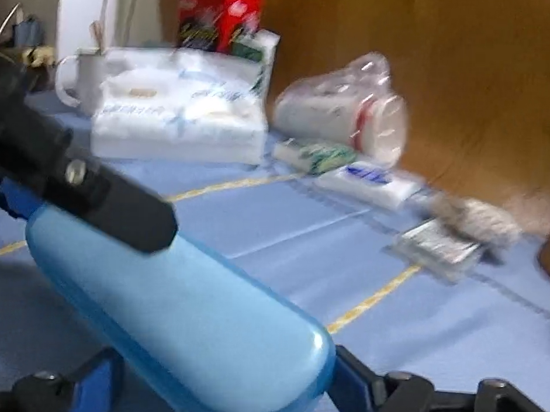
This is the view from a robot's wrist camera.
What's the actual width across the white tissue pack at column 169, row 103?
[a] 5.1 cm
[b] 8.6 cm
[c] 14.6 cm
c
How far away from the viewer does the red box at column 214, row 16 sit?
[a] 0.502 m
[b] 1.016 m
a
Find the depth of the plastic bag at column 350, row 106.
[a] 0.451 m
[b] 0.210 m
a
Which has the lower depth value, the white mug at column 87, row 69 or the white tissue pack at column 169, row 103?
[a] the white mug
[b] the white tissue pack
b
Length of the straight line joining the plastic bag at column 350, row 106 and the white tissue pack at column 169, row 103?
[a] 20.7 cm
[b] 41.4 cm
a
